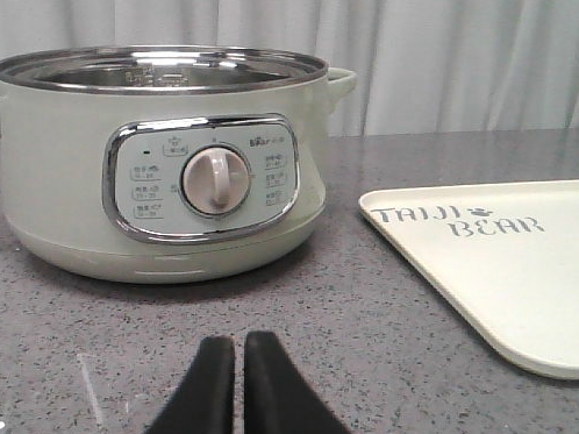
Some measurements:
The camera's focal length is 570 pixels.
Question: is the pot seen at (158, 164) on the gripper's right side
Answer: nope

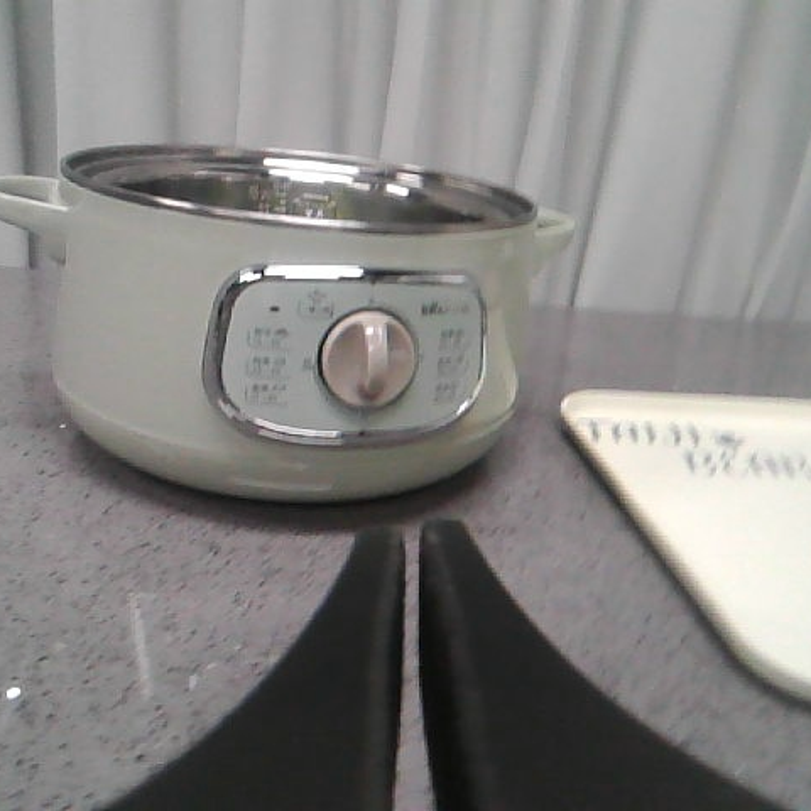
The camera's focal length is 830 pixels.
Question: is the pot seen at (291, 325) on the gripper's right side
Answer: nope

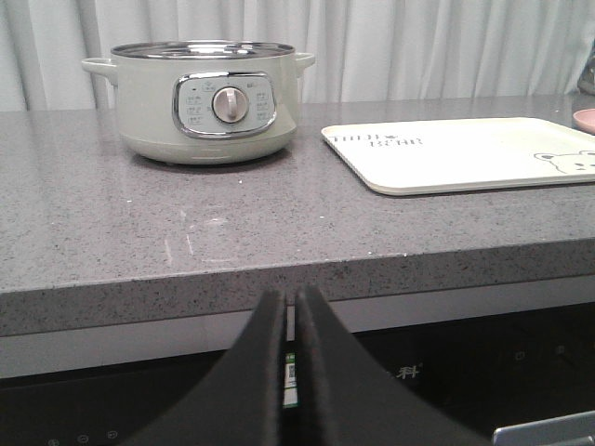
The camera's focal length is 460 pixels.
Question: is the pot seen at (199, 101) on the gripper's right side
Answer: nope

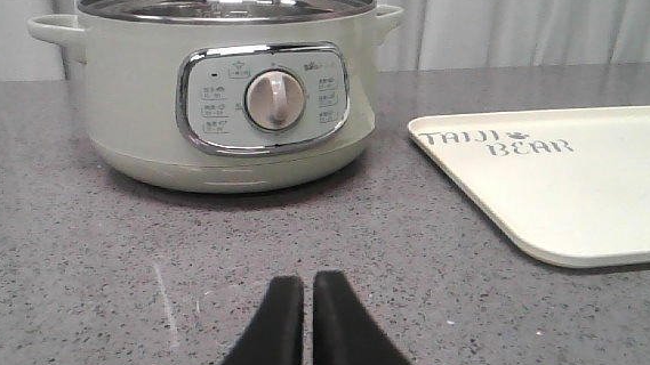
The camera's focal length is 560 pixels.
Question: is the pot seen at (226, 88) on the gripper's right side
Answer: nope

